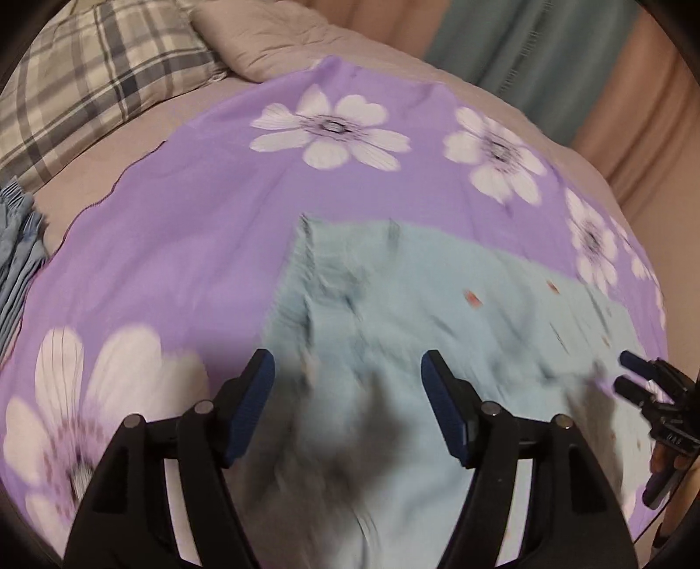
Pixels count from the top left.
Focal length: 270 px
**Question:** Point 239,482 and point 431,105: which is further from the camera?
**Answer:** Point 431,105.

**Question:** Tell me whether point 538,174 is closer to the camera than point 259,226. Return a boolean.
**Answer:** false

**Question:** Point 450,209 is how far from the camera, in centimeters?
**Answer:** Estimated at 30.0 cm.

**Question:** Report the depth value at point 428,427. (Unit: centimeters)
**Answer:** Approximately 14.7 cm.

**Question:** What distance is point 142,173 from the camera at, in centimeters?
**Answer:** 20.5 cm from the camera.

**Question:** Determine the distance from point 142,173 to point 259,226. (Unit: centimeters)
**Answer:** My estimate is 16.8 cm.

